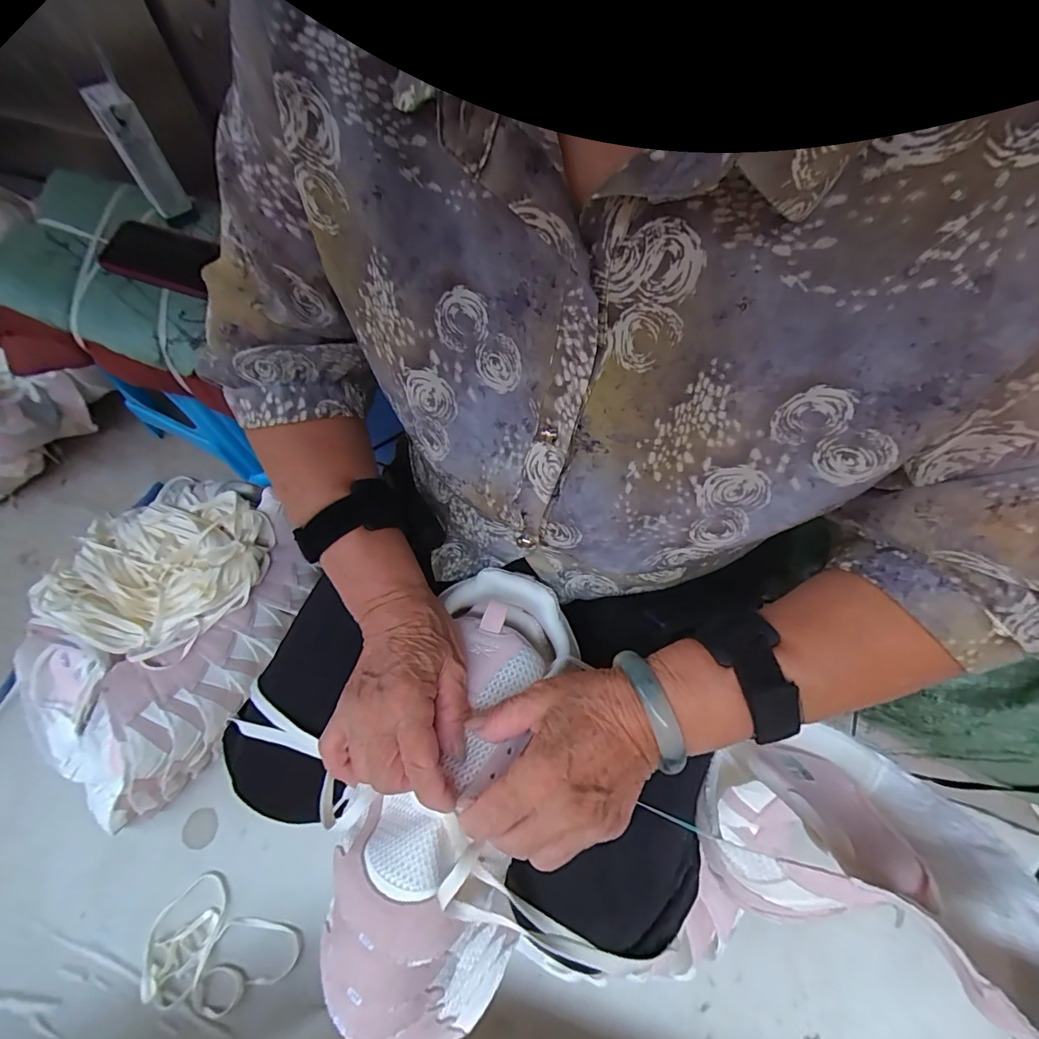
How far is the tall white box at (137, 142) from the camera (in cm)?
59.3
